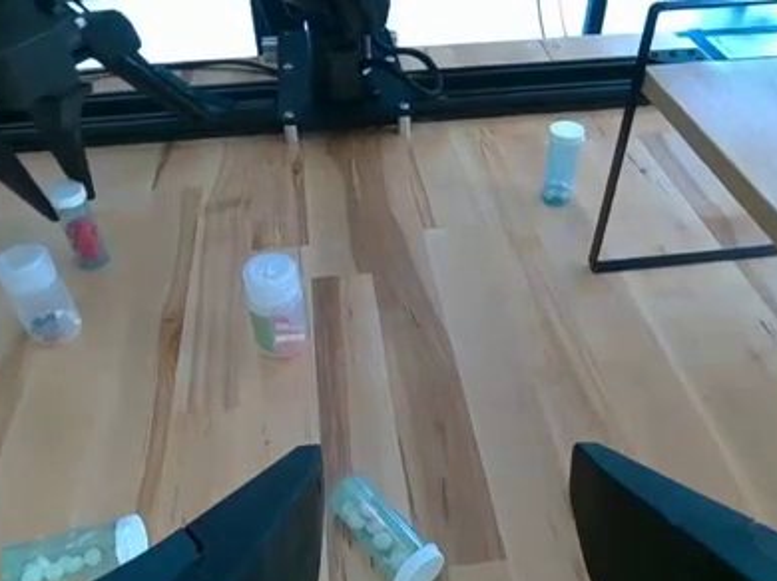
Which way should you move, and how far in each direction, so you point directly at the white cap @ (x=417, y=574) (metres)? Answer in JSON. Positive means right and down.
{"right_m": -0.003, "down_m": 0.141}
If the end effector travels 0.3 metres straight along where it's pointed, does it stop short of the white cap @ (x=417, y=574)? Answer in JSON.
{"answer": false}
